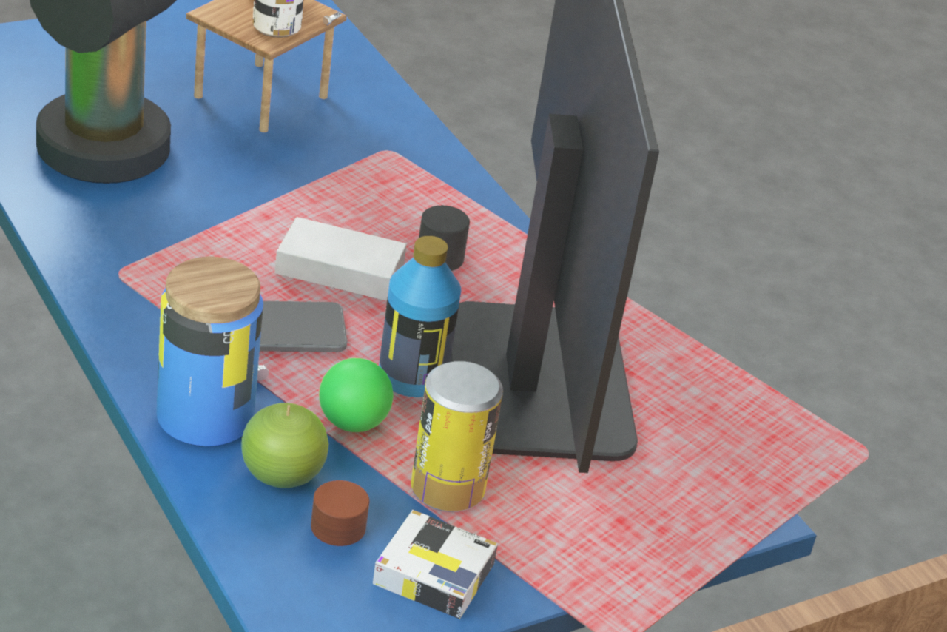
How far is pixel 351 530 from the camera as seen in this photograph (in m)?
1.629

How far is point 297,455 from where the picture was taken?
64.74 inches

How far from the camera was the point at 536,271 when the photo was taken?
5.689ft

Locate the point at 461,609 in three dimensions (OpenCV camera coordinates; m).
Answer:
(-0.010, 0.239, 1.580)

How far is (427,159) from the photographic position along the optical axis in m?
2.138

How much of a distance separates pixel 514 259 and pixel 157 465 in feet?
1.598

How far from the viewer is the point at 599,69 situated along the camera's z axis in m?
1.614

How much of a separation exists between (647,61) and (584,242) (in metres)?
2.380

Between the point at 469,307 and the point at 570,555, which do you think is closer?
the point at 570,555

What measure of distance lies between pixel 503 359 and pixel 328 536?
30.4 cm

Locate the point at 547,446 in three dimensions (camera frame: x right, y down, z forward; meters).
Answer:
(0.068, 0.119, 1.758)

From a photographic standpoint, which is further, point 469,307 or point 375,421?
point 469,307

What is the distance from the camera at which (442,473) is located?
1656 mm

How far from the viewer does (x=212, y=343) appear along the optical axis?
5.377 feet

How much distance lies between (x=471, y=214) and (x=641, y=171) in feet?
2.166

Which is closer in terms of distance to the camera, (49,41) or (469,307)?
(469,307)

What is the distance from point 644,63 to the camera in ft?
12.930
